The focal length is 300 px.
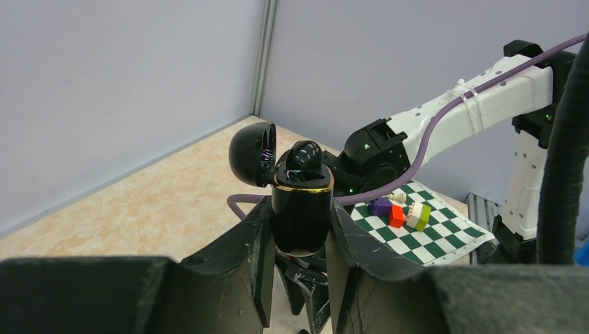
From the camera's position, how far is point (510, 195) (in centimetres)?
49.1

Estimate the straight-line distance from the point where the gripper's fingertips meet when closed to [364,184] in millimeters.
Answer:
237

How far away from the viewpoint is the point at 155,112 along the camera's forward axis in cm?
67.5

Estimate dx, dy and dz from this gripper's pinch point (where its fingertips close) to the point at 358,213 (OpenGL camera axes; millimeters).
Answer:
(135, -86, -536)

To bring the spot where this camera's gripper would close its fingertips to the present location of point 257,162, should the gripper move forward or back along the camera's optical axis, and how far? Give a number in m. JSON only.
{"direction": "back", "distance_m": 0.049}

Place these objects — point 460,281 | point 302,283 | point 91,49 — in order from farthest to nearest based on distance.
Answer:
point 91,49 → point 302,283 → point 460,281

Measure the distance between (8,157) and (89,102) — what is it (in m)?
0.143

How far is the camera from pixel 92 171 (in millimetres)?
588

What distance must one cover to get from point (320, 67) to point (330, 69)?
34mm

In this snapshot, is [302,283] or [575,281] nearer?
[575,281]

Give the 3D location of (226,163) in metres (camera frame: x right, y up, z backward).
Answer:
(-0.179, 0.008, -0.741)

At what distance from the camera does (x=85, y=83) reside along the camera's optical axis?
1.678ft

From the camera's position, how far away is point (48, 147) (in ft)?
1.627

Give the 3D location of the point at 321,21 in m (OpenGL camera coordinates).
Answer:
(0.064, 0.411, -0.845)

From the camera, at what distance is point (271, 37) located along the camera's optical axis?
3.043 ft

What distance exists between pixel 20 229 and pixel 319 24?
80.4cm

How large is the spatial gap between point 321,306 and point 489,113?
321 mm

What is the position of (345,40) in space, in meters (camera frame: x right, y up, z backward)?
(0.130, 0.356, -0.840)

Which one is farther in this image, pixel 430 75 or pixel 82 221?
pixel 430 75

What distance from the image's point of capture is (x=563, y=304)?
3.0cm

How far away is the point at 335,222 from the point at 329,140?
89.7cm

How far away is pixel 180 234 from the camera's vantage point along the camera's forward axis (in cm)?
53.2

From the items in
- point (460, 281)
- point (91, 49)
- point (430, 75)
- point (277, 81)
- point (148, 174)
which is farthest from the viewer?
point (277, 81)

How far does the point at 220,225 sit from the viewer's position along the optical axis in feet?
1.872

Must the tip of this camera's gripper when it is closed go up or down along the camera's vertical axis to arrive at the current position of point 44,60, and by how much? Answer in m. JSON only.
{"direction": "up", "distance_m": 0.177}

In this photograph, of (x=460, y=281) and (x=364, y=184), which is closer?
(x=460, y=281)

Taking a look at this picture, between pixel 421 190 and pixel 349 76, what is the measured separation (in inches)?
15.19
